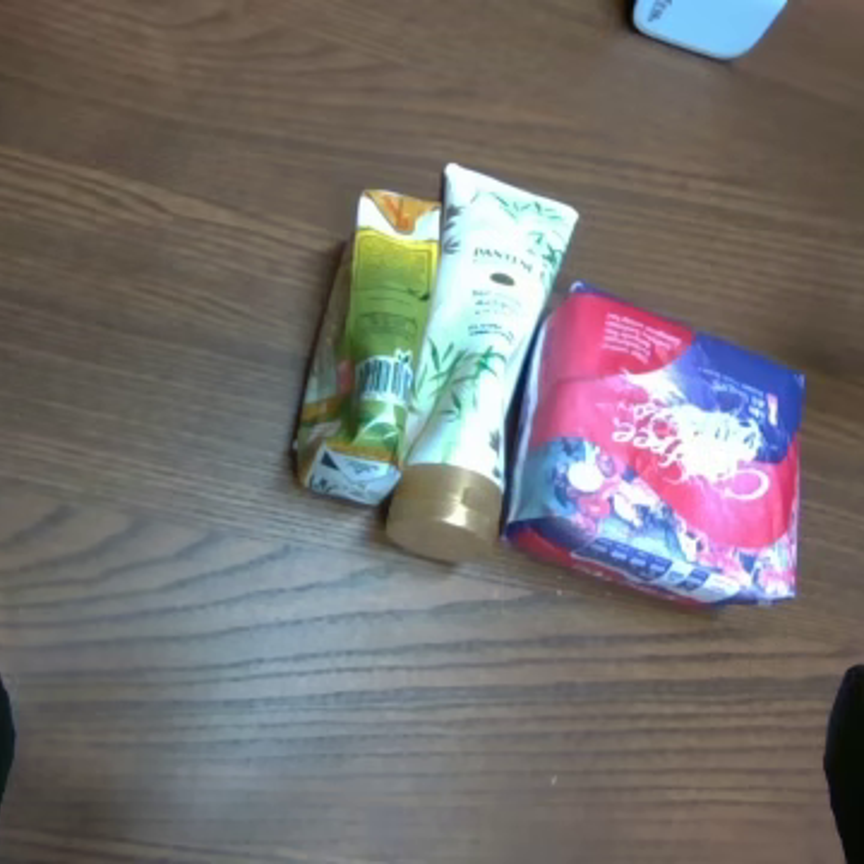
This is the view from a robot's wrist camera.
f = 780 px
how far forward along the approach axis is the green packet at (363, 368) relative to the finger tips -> Approx. 22 cm
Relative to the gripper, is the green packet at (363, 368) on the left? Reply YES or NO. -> YES
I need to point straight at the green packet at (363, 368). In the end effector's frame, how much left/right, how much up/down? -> 2 cm left, 4 cm down
